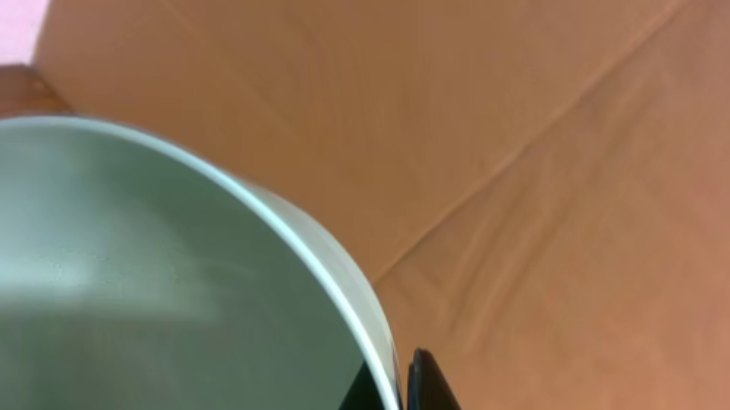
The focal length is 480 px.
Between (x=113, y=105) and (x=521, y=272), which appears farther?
(x=113, y=105)

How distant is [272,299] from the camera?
12.4 centimetres

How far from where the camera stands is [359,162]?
388mm

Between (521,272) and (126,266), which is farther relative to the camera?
(521,272)

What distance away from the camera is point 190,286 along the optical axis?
12.9cm

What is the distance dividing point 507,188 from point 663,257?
4.63 inches

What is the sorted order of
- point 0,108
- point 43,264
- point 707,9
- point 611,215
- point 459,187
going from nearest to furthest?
1. point 43,264
2. point 707,9
3. point 611,215
4. point 459,187
5. point 0,108

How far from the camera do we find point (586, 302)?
1.153 ft

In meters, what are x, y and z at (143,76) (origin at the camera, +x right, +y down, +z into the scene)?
(-0.204, -0.119, 0.451)

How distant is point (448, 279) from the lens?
15.42 inches

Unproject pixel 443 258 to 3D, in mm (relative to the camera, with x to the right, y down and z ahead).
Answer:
(65, 45, 387)

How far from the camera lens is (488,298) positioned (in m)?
0.383

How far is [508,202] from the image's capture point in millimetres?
349

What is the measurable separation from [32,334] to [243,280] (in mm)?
54

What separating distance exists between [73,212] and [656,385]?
403 millimetres

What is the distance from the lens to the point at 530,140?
12.88 inches

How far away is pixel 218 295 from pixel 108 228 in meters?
0.032

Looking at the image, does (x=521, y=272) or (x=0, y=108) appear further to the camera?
(x=0, y=108)

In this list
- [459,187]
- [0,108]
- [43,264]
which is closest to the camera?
[43,264]

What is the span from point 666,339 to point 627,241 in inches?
3.33

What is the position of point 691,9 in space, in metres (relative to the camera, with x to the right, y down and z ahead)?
(0.190, -0.114, 0.266)

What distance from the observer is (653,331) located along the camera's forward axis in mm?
339

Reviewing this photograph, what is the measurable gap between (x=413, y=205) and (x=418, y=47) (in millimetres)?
120
